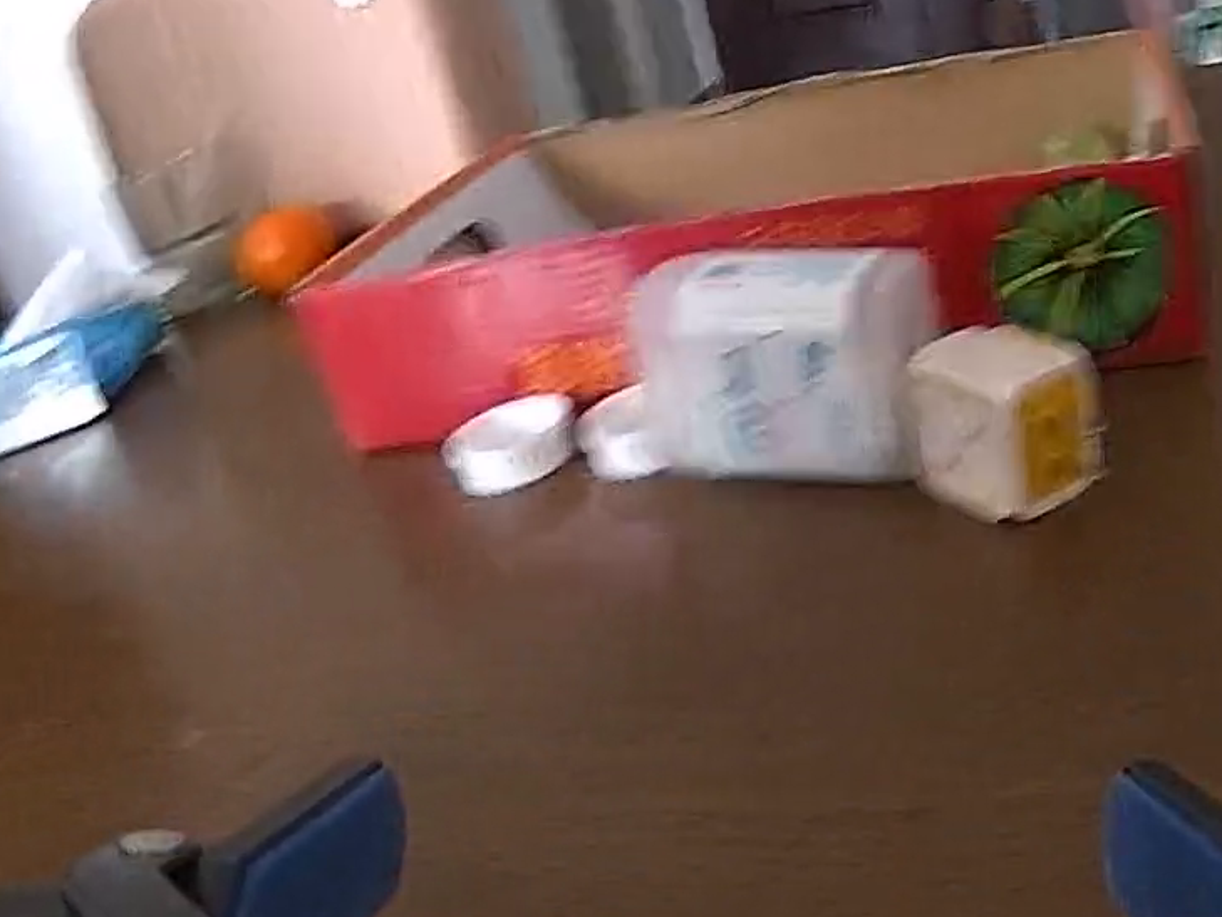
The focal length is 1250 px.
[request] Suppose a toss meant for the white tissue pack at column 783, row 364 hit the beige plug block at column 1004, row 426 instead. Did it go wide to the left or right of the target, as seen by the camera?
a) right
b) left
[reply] a
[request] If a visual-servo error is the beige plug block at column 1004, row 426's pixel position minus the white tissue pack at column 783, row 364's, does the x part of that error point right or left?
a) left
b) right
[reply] b
